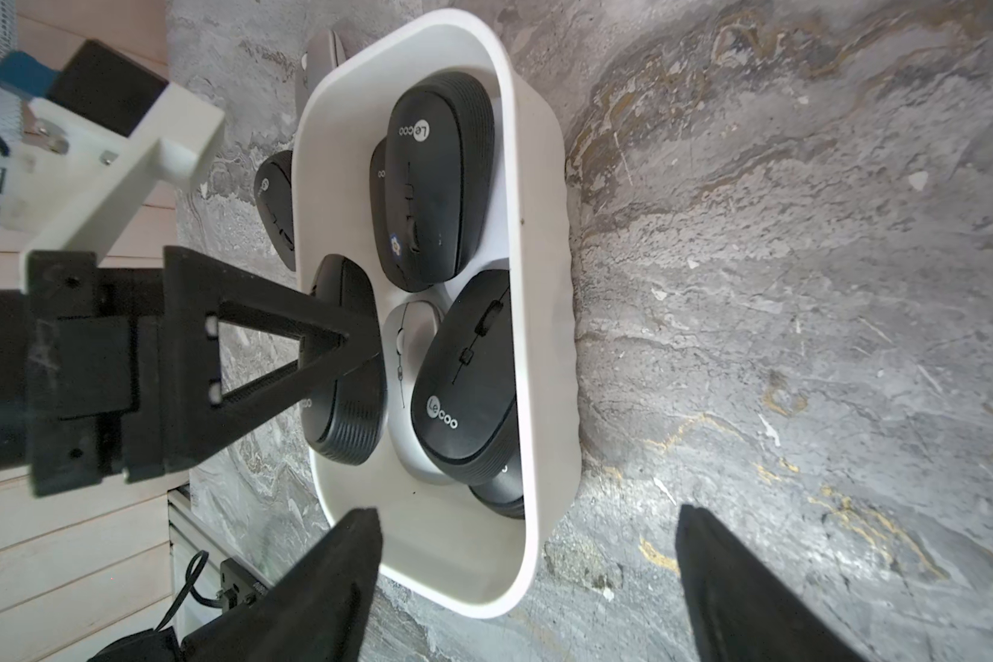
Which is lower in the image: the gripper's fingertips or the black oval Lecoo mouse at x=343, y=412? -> the gripper's fingertips
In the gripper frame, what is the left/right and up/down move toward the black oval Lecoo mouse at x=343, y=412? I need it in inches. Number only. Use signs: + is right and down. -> (-3.3, 1.3)
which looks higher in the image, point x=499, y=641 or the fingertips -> the fingertips
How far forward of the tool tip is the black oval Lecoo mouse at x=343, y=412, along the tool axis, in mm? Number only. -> 74
